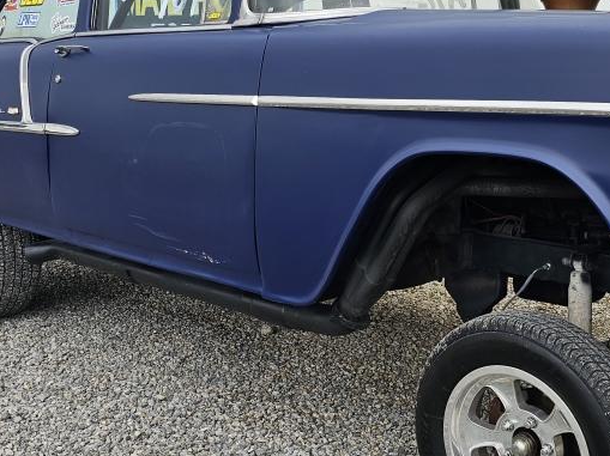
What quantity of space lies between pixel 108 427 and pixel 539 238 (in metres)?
1.74

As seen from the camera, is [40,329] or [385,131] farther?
[40,329]

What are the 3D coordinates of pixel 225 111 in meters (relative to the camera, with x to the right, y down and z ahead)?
(-0.26, -0.39, 2.67)

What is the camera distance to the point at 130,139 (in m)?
3.03

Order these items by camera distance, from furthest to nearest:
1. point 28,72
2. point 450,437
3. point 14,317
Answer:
1. point 14,317
2. point 28,72
3. point 450,437

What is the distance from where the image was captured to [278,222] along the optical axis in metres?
2.55

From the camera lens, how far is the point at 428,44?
6.94 feet

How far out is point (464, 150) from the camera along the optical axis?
6.65 ft

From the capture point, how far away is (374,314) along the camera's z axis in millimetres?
4147

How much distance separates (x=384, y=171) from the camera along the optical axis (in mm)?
2224

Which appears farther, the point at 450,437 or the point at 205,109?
the point at 205,109

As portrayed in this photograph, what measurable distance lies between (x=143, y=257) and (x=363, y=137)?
1222 millimetres

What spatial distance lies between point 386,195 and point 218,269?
0.76m

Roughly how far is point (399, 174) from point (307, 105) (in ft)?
1.21

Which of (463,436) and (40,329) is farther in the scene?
(40,329)

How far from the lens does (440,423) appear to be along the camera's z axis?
2197 millimetres

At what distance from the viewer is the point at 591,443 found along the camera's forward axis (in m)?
1.83

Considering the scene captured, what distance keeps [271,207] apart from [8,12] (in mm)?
2355

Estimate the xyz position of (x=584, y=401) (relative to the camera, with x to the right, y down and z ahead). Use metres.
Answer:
(0.68, 0.43, 1.83)

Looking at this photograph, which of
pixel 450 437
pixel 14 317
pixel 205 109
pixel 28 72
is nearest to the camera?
pixel 450 437

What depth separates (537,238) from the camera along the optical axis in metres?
2.31

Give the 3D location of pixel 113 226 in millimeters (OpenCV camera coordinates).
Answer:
(-743, -5, 3219)

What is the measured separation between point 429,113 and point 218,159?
0.87 metres
